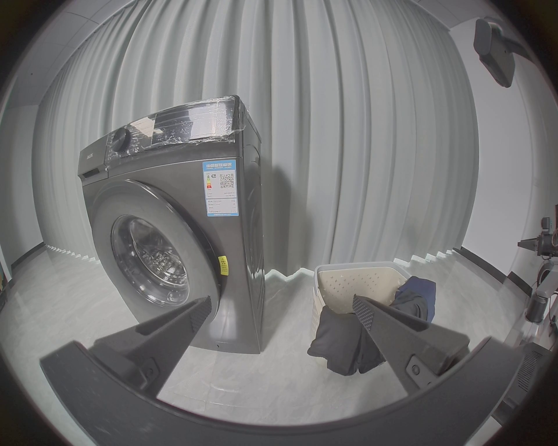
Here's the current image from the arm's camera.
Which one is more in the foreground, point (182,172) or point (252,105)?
point (182,172)
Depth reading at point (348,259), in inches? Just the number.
37.8
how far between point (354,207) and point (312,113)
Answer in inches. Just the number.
23.9
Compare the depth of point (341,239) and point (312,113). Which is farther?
point (341,239)
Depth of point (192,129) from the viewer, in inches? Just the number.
9.1
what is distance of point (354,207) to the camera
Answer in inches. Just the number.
33.7
